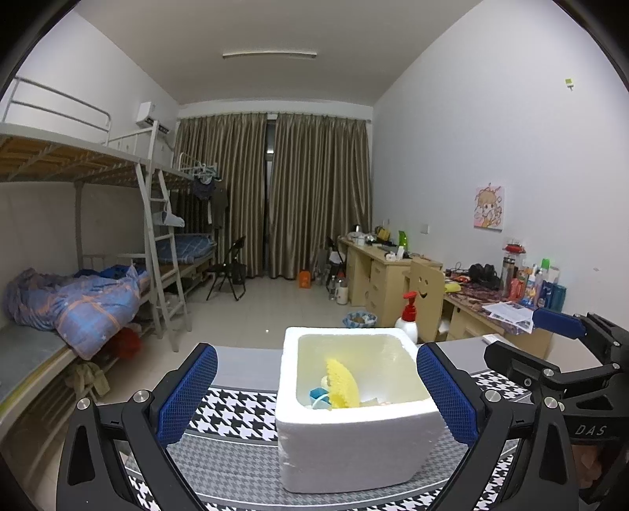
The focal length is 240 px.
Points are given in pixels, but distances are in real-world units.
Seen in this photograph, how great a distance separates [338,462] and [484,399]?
0.641ft

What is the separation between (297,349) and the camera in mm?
286

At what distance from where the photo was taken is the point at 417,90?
2.043m

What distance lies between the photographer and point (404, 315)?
413 mm

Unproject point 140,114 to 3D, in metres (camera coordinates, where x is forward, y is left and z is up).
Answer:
(2.012, 2.302, 2.084)

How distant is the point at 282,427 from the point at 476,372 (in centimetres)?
51.8

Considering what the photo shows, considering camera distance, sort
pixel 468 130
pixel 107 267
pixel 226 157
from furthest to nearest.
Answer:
pixel 226 157, pixel 107 267, pixel 468 130

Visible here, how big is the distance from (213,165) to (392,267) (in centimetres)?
321.7

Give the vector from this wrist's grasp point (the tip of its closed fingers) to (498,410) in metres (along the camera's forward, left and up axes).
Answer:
(-0.075, -0.063, -0.012)

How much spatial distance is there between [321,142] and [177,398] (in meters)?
4.099

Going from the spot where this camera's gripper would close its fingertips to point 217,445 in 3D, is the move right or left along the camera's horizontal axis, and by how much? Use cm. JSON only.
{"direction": "left", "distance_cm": 14.7}

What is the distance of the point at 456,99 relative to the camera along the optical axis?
1446 millimetres

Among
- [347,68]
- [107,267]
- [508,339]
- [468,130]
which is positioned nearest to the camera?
[508,339]

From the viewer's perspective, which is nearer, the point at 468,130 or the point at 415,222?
the point at 468,130

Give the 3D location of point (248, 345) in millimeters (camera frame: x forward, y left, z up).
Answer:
(1918, 570, -602)

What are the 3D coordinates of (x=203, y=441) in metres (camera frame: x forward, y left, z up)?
(0.274, 0.172, -0.255)

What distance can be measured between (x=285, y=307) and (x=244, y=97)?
11.592 ft

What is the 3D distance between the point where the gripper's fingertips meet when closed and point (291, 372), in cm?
13.2

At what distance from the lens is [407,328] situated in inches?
15.87

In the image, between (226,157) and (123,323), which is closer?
(123,323)

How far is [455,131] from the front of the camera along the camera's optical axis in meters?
1.578

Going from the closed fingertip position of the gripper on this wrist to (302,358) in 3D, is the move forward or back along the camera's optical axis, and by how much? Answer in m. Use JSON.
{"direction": "forward", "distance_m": 0.187}

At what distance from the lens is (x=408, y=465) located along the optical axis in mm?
203

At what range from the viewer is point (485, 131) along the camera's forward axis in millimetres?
1231

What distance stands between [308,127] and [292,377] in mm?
4079

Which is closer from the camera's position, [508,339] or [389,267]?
[508,339]

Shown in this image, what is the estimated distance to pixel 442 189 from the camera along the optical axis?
190.5cm
